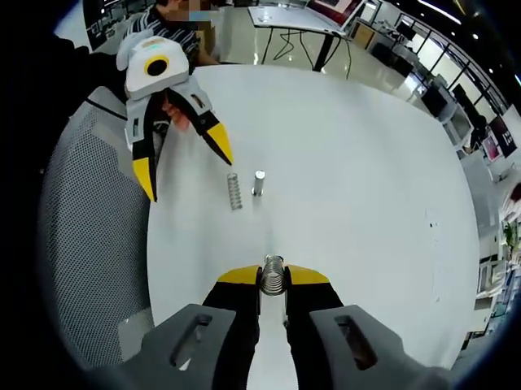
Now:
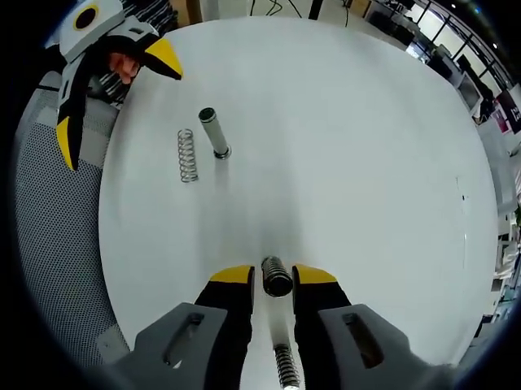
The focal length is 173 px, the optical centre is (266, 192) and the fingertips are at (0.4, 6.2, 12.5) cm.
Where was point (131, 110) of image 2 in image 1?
[178, 148]
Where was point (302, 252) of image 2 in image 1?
[303, 260]
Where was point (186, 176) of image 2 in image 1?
[234, 205]
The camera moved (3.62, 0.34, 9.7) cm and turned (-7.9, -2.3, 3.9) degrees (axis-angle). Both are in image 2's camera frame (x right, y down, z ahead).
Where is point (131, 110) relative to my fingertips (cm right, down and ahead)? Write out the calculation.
In image 1: (178, 148)
Lens distortion: too large to triangulate
Depth ≈ 16.6 cm
Right of the camera ≈ -19.2 cm
Down from the camera ≈ -11.7 cm
Offset = (right, down, depth) - fingertips = (-19.2, -11.7, 16.6) - (0.4, 6.2, 12.5) = (-19.6, -17.9, 4.1) cm
Is that point where the fingertips would close? no
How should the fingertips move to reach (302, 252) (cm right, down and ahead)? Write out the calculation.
In image 1: (303, 260)
Lens distortion: too large to triangulate
Depth ≈ 13.5 cm
Right of the camera ≈ 2.9 cm
Down from the camera ≈ 5.0 cm
Offset = (right, down, depth) - fingertips = (2.9, 5.0, 13.5) - (0.4, 6.2, 12.5) = (2.5, -1.2, 1.0) cm
Is that point where the fingertips would close? maybe
